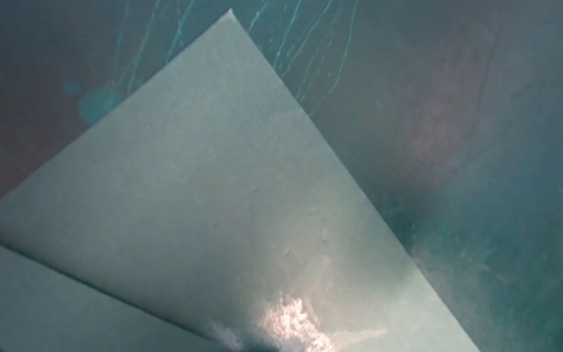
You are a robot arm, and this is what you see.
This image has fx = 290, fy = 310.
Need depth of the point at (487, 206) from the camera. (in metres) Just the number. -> 0.111
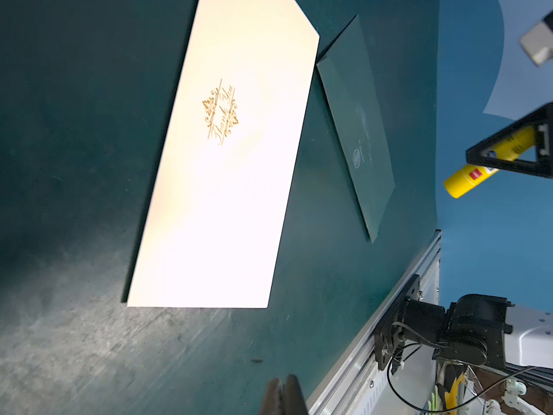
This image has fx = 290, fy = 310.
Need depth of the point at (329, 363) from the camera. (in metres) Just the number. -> 0.311
